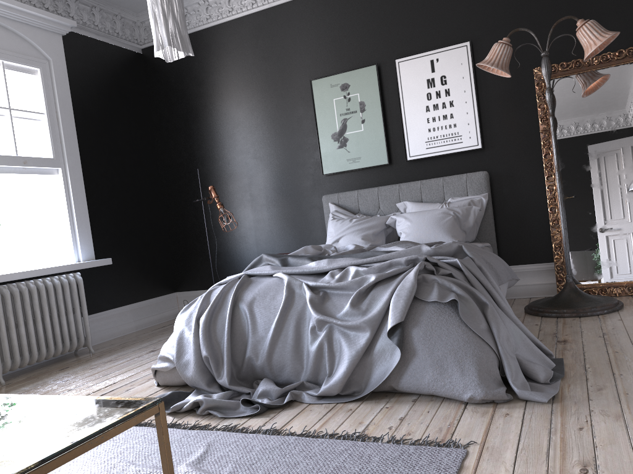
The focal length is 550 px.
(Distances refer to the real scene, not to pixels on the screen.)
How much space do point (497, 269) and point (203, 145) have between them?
4.06m

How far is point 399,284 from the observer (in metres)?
3.16

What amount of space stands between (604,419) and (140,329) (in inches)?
210

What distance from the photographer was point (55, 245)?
19.4 ft

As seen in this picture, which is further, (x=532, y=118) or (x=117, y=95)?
(x=117, y=95)

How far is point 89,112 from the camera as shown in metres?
6.21

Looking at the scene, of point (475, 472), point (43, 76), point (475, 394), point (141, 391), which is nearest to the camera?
point (475, 472)

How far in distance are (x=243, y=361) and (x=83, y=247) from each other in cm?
317

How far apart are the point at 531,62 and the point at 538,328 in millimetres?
2651

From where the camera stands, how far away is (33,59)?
17.9 ft

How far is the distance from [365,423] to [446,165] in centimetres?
358

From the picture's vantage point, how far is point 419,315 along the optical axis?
303 cm

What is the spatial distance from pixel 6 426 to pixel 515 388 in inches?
87.1

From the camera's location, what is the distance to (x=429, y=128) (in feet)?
18.5

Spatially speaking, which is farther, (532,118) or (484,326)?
(532,118)

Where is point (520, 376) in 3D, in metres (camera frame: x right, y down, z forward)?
(1.06, 0.67, 2.84)

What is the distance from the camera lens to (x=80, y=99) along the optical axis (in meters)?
6.11

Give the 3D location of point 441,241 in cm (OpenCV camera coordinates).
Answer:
(108, -5, 476)

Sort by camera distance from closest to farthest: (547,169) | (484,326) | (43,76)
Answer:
(484,326), (547,169), (43,76)

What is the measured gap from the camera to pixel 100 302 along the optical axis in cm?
608

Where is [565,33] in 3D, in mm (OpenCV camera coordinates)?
(2308, -1997, 5084)

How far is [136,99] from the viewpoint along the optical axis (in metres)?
6.92

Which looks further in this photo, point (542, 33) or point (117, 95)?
point (117, 95)
